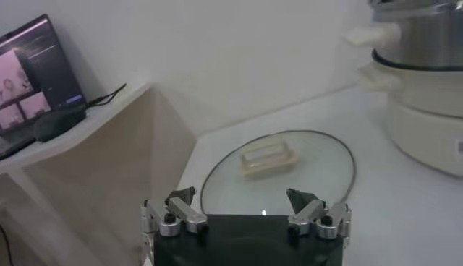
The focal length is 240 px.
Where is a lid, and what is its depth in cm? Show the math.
Pixel: (301, 160)
Opposite edges: (210, 172), (355, 172)
Apparent span = 355 - 210 = 145 px
True span: about 28.0 cm
Distance from the camera = focal length * true span / apparent span = 240 * 28.0 / 145 = 46.3 cm
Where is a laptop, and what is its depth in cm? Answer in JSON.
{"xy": [39, 86], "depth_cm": 66.2}
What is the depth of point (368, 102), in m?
0.516
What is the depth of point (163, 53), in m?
0.633
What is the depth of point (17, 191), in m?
0.818
